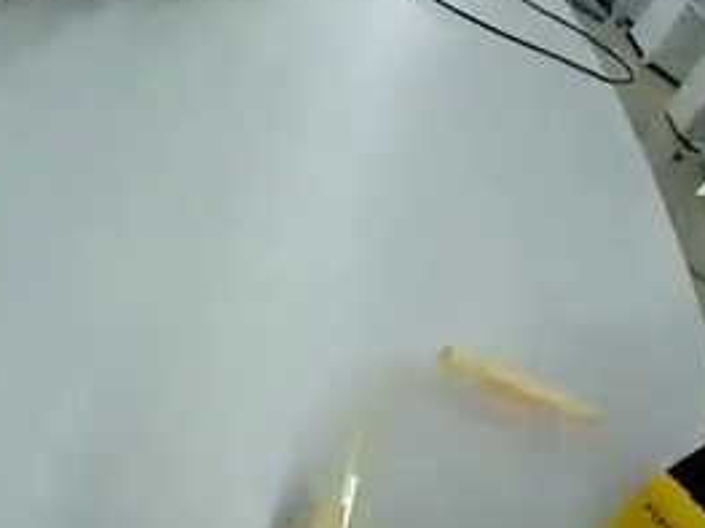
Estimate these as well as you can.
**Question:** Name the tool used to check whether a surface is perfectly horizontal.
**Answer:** A spirit level

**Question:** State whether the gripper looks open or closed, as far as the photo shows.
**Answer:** The photo doesn't show enough of the gripper to tell clearly whether it is open or closed.

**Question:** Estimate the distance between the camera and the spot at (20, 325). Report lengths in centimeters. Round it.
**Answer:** About 20 centimeters

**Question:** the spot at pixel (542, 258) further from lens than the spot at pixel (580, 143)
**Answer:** No

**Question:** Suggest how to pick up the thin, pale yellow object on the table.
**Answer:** Grip it gently near its middle, closing across its narrow width, in case it is soft or fragile.

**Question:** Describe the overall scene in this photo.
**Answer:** A mostly bare white tabletop fills the view, with a thin yellowish stick-like object lying near the bottom and a dark cable looping over the far edge. A blurry, shiny transparent shape and a yellow and black object show along the bottom, and some white equipment and floor are visible past the table at the upper right.

